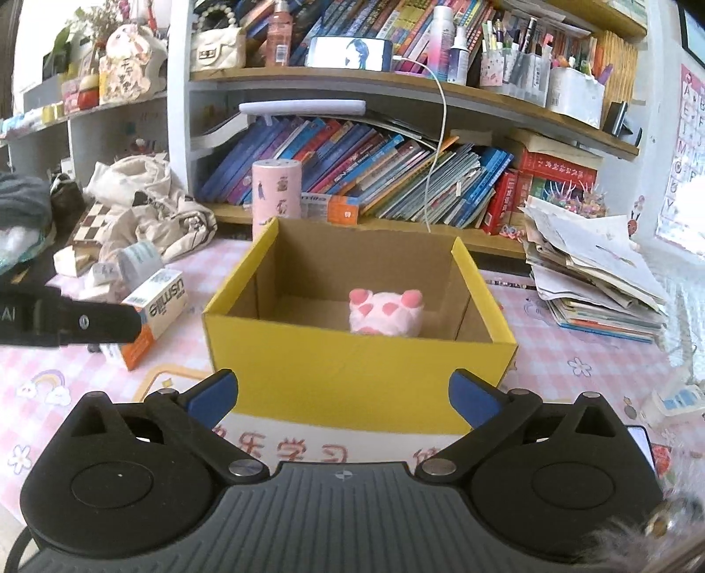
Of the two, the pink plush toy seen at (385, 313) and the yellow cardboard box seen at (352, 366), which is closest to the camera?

the yellow cardboard box

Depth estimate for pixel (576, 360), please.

~38.2 centimeters

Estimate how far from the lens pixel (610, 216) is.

~51.8 centimeters

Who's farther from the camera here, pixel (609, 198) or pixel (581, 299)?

pixel (609, 198)

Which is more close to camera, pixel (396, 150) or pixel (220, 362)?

pixel (220, 362)

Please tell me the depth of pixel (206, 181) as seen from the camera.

~65.9 centimeters

